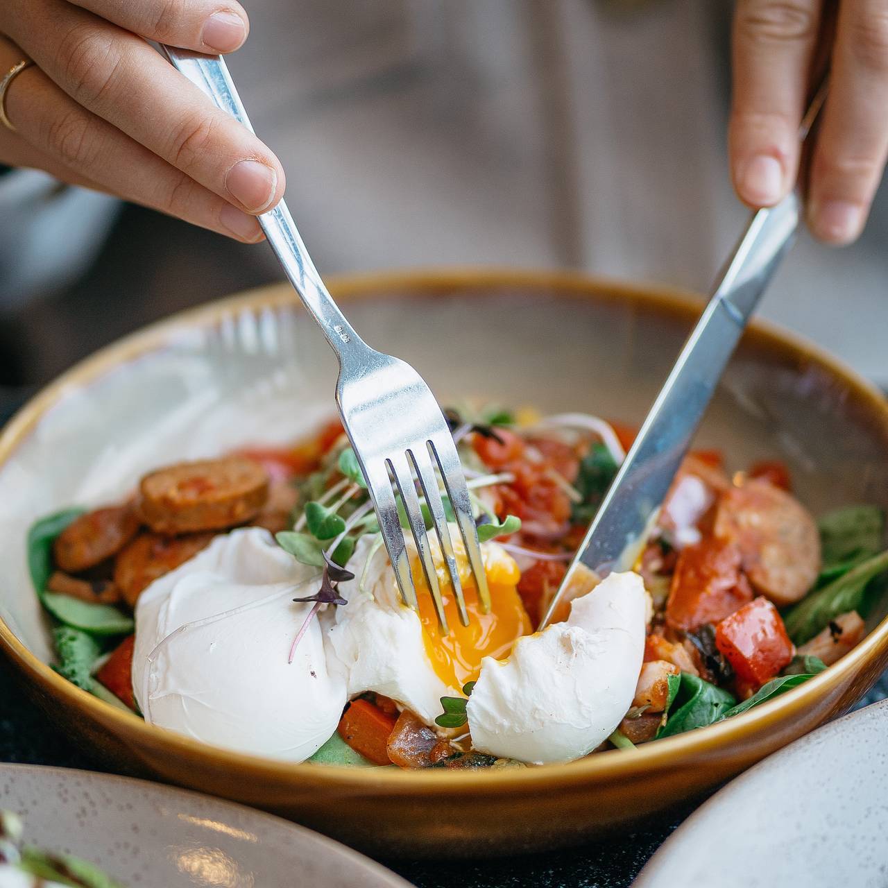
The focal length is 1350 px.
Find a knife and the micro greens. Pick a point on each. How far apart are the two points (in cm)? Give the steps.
Knife: at (685, 393), depth ≈ 34.3 cm
Micro greens: at (322, 598), depth ≈ 29.5 cm
Offset across the image ≈ 10.0 cm
Depth offset = 34.3 - 29.5 = 4.8 cm
Distance = √(offset across the image² + depth offset²) = √(10.0² + 4.8²) = 11.1 cm
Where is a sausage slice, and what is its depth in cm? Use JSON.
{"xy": [203, 494], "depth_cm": 33.9}
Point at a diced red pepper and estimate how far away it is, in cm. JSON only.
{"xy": [706, 584], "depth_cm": 33.1}
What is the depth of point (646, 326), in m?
0.409
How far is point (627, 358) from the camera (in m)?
0.416
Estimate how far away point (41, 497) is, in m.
0.358
